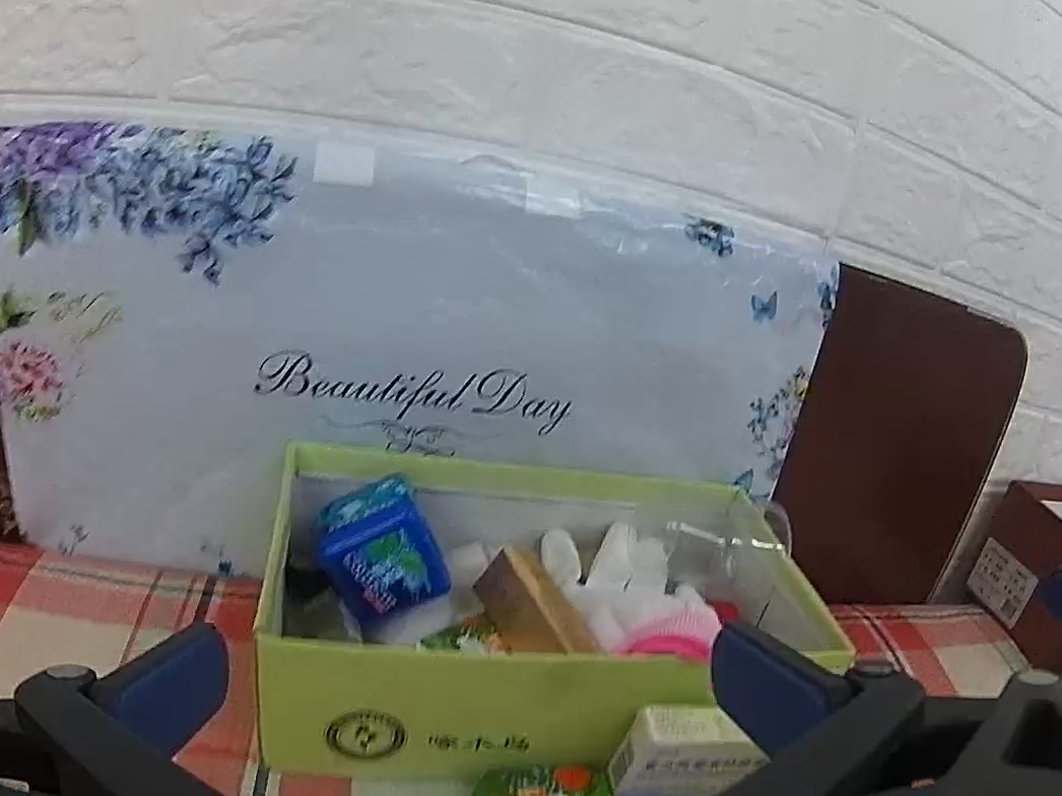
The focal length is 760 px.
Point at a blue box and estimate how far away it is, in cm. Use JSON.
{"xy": [381, 560], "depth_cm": 37.4}
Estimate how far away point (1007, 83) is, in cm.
38.5
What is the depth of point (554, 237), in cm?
38.6
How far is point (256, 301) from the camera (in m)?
0.379
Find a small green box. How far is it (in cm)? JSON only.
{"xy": [370, 712], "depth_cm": 30.5}
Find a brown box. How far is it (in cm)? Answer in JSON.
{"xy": [1047, 528], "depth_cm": 47.9}
